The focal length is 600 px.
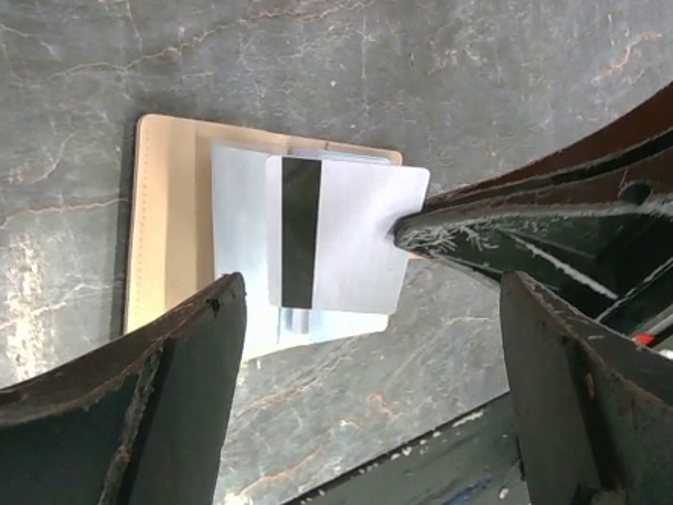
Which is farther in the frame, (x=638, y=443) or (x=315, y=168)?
(x=315, y=168)

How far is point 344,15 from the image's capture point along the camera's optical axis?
0.298 metres

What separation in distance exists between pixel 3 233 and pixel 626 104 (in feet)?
1.856

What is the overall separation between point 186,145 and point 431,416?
25.6 centimetres

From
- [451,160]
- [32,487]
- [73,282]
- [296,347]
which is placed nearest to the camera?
[32,487]

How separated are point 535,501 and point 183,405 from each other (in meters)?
0.072

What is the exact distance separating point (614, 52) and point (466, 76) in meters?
0.252

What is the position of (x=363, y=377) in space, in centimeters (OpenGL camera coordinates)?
(1.6, -7.2, -35.1)

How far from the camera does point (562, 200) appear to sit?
0.615 ft

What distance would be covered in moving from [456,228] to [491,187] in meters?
0.019

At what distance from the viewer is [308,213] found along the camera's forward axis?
0.211m

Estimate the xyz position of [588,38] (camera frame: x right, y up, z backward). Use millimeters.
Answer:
(221, 188, -497)

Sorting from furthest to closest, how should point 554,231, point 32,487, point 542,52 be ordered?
point 542,52, point 554,231, point 32,487

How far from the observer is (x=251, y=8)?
26.0 cm

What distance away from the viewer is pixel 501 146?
0.421 metres

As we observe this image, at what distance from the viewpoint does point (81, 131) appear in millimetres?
220

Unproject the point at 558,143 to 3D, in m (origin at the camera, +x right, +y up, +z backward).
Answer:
(0.185, 0.091, -0.481)

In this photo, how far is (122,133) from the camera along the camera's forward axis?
23.0 centimetres

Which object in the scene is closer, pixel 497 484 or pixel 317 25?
pixel 317 25

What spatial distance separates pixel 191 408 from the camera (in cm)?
11.1

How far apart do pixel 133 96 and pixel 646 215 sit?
0.619 ft

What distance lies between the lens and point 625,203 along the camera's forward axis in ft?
0.582

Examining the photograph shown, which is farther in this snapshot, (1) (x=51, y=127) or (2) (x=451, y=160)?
(2) (x=451, y=160)
